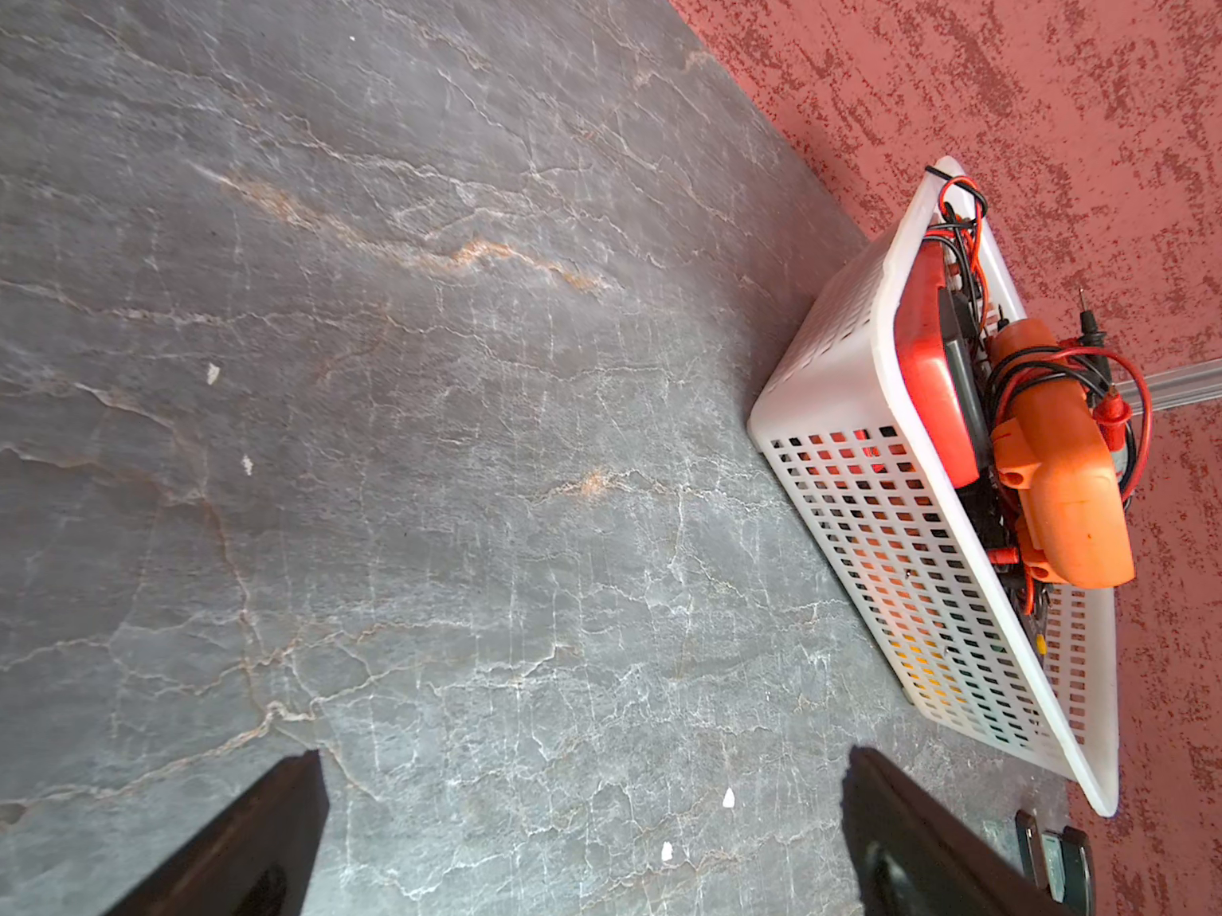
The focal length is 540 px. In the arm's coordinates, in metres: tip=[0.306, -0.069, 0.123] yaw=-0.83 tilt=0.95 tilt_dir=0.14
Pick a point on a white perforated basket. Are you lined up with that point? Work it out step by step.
White perforated basket: at (836, 429)
Spot straight below the gripper: (372, 709)
Offset right in the picture ≈ 0.208 m
Offset up in the picture ≈ 0.120 m
Picture right, in the arm's axes = (cos(yaw), sin(yaw)) = (cos(-0.83), sin(-0.83)) = (0.675, -0.738)
Picture up, in the arm's axes = (-sin(yaw), cos(yaw)) = (0.738, 0.675)
Move = offset right · picture right + offset up · picture up = 0.208 · (0.675, -0.738) + 0.120 · (0.738, 0.675) = (0.229, -0.073) m
Target = tip + move = (0.306, -0.069) + (0.229, -0.073) = (0.535, -0.142) m
Length of the move = √(0.229² + (-0.073)²) = 0.240 m
Lined up (within 0.02 m)? 0.240 ≥ 0.02, so no
